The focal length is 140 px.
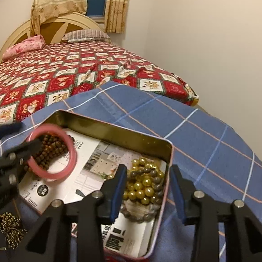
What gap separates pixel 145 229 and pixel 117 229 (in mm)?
32

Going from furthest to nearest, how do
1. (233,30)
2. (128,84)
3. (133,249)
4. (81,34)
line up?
(81,34)
(233,30)
(128,84)
(133,249)

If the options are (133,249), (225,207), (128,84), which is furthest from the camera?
(128,84)

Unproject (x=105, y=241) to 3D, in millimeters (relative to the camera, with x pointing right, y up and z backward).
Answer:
(-32, -119, -113)

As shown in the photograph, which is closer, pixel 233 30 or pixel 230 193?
pixel 230 193

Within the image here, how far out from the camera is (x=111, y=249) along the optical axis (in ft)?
0.35

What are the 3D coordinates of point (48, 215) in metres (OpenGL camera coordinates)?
(-0.047, -0.046, -0.056)

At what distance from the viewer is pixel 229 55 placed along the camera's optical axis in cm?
88.2

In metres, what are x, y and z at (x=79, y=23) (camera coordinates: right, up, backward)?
(-0.816, 1.588, -1.495)

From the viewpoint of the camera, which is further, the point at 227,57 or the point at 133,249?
the point at 227,57

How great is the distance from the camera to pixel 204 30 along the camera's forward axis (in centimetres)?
102.5

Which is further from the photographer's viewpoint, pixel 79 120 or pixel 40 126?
pixel 79 120

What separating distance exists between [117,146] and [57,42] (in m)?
2.20

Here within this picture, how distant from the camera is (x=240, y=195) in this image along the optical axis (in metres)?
0.16

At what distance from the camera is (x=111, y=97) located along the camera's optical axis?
0.31m

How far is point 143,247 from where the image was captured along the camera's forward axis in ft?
0.36

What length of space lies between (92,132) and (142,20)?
8.235 ft

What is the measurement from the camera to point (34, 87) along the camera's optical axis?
1.205 ft

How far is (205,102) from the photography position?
1.32 m

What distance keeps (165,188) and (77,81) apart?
1.319ft

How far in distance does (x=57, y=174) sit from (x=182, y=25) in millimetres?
1905

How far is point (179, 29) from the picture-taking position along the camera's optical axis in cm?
133.6

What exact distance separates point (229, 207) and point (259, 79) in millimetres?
1241
